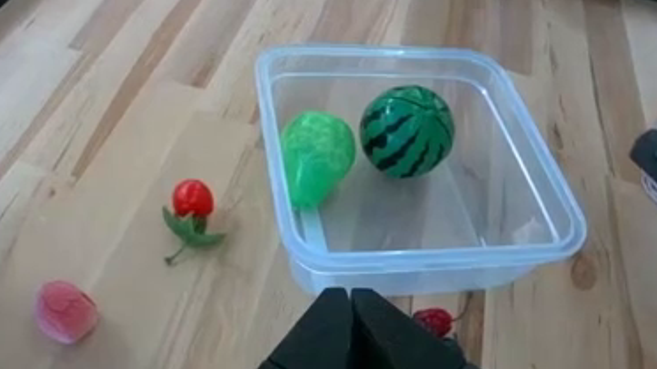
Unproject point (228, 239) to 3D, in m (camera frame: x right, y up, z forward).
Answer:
(-0.061, -0.034, 0.347)

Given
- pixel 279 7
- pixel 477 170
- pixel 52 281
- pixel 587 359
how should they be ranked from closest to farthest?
pixel 52 281 < pixel 587 359 < pixel 477 170 < pixel 279 7

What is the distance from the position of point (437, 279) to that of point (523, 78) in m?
0.26

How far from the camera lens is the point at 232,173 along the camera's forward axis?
38.3 centimetres

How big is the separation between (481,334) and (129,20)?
365mm

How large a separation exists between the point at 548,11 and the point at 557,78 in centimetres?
11.4

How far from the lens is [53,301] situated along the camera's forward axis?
0.924 ft

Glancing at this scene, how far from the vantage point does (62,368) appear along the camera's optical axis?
27.8 cm

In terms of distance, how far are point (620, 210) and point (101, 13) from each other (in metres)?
0.43

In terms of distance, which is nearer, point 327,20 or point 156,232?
point 156,232

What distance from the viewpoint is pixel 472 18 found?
0.56m

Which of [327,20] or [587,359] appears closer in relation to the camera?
[587,359]

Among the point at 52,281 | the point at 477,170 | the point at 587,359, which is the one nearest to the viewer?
the point at 52,281

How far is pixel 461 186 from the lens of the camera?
411 millimetres

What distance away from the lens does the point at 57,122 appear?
385mm

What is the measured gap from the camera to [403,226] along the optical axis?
0.38 meters

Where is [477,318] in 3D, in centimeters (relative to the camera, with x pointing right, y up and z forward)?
(8.9, -8.0, 34.1)

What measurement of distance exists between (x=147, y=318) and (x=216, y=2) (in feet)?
1.02

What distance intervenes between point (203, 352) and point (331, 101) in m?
0.21

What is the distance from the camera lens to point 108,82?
42.0cm

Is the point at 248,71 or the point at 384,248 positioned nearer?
the point at 384,248

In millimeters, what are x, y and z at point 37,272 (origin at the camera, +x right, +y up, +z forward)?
(-163, -49, 310)

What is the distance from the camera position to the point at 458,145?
43.9 cm
